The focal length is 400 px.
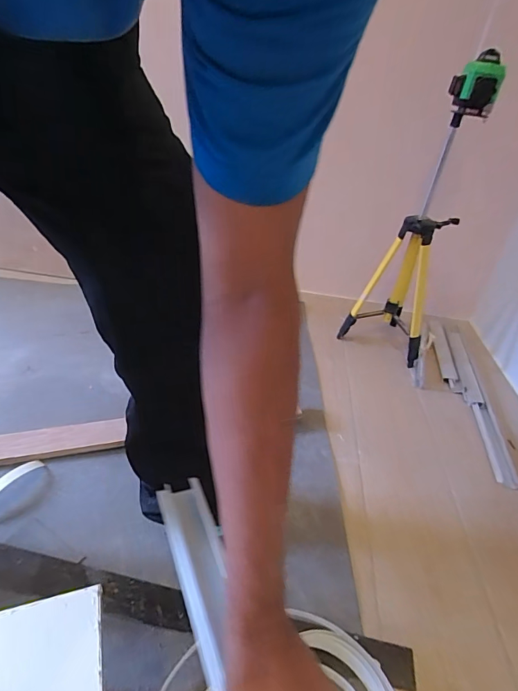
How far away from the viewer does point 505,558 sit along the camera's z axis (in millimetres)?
762

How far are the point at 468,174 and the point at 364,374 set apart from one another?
776 millimetres

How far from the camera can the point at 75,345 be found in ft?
3.745

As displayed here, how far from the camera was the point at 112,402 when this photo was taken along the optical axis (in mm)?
996

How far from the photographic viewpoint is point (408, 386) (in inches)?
45.84

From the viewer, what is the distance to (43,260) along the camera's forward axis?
1.406 meters

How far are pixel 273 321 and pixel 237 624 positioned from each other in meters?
0.226

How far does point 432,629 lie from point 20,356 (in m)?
1.102

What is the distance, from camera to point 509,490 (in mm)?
877

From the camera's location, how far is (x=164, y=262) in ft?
1.672

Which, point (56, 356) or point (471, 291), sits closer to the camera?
point (56, 356)

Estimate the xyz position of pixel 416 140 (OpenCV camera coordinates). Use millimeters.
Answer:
(464, -605, 1187)

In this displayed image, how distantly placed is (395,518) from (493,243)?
0.934 metres

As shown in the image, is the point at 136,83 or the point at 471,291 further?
the point at 471,291

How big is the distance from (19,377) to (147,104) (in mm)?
809

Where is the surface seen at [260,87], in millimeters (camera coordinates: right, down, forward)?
(1, -138, 215)

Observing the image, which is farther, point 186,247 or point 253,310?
point 186,247

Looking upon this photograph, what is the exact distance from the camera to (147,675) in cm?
56.4

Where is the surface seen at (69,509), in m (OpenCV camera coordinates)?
(-0.354, 0.308, 0.754)

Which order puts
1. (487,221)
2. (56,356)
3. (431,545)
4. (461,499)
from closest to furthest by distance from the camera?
(431,545) → (461,499) → (56,356) → (487,221)

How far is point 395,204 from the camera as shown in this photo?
1.194 meters

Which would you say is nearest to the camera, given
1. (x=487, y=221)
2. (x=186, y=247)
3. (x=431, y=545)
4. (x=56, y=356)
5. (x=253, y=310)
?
(x=253, y=310)

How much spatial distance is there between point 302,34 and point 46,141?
39.8 centimetres
